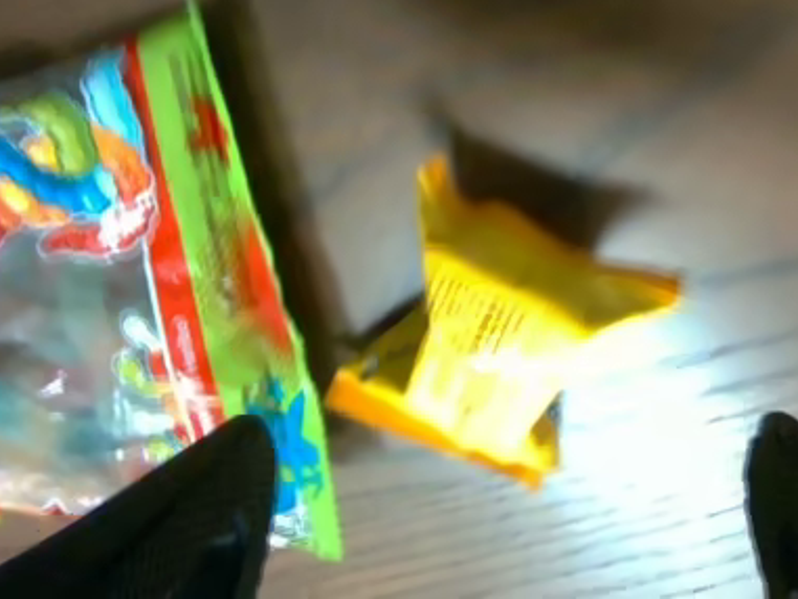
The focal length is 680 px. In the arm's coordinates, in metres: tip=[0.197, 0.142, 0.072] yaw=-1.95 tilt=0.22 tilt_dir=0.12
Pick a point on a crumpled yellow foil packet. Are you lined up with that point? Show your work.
Crumpled yellow foil packet: pixel (499, 348)
Going straight down, the gripper lands at: (529, 328)
Error right in the image ≈ -0.006 m
Error up in the image ≈ -0.006 m
Image right, in the arm's axes = (cos(yaw), sin(yaw)) = (cos(-1.95), sin(-1.95)) = (-0.370, -0.929)
Image up, in the arm's axes = (-sin(yaw), cos(yaw)) = (0.929, -0.370)
Move = error right × image right + error up × image up = -0.006 × (-0.370, -0.929) + (-0.006) × (0.929, -0.370) = (-0.003, 0.008) m
New position = tip + move = (0.197, 0.142) + (-0.003, 0.008) = (0.194, 0.150) m
Length of the move = √((-0.003)² + 0.008²) = 0.009 m
Lined up (within 0.02 m)? 0.009 < 0.02, so yes
